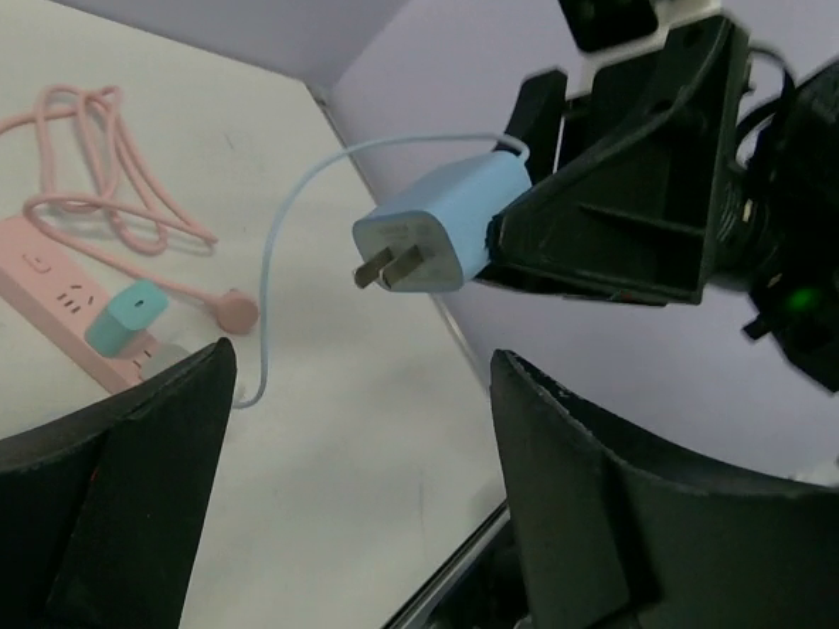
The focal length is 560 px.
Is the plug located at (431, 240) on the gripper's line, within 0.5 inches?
No.

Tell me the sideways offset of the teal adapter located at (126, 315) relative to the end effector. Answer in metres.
Best guess: 0.167 metres left.

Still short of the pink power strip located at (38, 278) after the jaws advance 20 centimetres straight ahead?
No.

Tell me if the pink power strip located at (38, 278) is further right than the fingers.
No.

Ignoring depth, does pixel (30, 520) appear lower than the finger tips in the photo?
Yes.

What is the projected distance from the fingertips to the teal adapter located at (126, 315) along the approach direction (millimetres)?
That'd be 139 millimetres.

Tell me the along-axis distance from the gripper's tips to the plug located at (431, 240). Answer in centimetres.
3.1 centimetres in the pointing direction.

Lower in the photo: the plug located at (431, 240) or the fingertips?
In the photo, the fingertips appear lower than the plug located at (431, 240).

